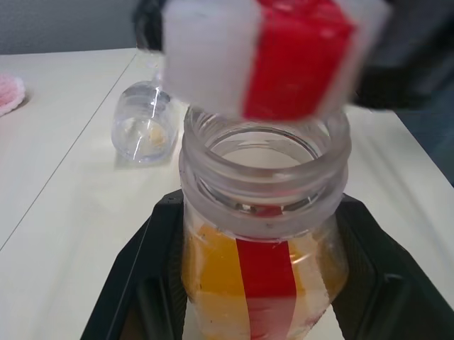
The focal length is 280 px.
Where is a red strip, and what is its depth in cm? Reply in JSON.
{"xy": [267, 273], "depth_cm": 6.2}
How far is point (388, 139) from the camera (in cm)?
31.5
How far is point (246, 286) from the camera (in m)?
0.06
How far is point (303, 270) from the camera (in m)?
0.06
